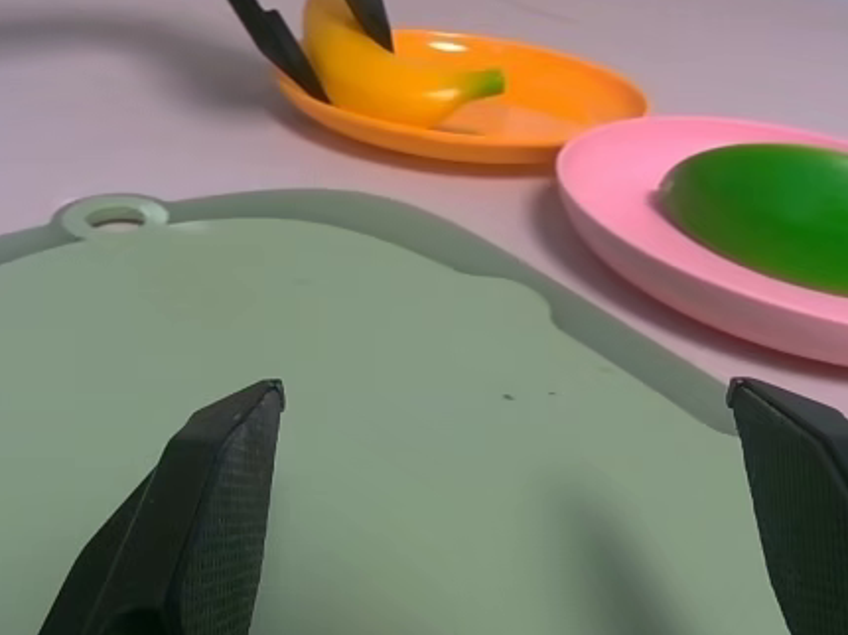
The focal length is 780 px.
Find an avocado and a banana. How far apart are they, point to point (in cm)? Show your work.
Avocado: at (815, 217), depth ≈ 27.8 cm
Banana: at (367, 79), depth ≈ 36.6 cm
Difference in the image plane ≈ 18.8 cm
Depth difference = 36.6 − 27.8 = 8.8 cm
Distance = √(difference in the image plane² + depth difference²) = √(18.8² + 8.8²) = 20.8 cm
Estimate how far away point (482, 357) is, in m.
0.23
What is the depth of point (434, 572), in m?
0.17
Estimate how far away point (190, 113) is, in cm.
37.9
